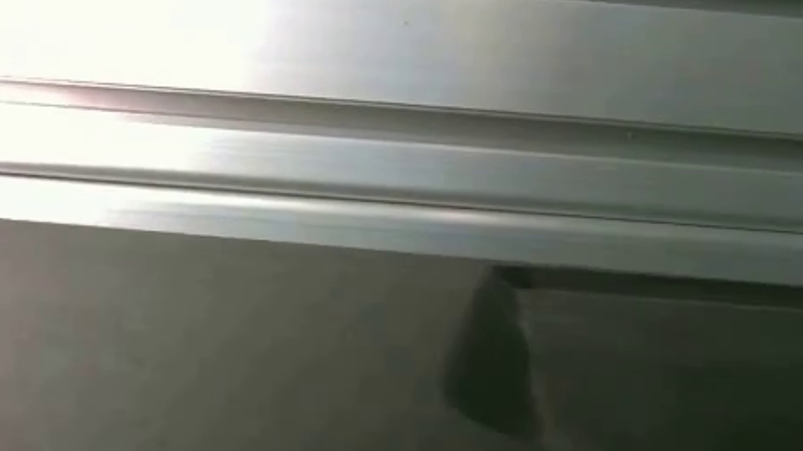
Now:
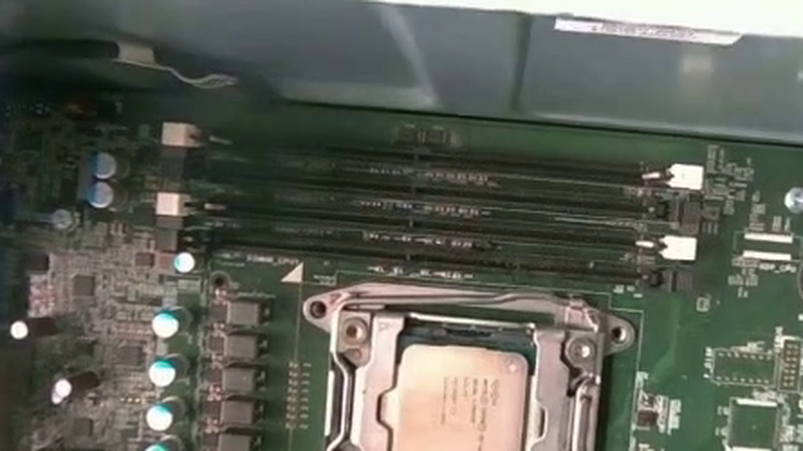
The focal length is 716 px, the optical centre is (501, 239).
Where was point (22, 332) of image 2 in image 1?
out of view
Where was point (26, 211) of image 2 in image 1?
out of view
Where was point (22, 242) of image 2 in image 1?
out of view
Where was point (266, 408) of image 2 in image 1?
out of view
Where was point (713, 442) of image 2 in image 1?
out of view
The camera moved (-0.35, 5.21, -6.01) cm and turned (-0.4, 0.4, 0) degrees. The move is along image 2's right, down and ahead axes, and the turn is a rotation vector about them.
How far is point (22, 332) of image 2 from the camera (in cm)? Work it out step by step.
Same point in image 1: out of view, so can't triangulate
Estimated depth ≈ 21.5 cm
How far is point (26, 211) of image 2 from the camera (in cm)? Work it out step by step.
Same point in image 1: out of view, so can't triangulate
Estimated depth ≈ 22.7 cm
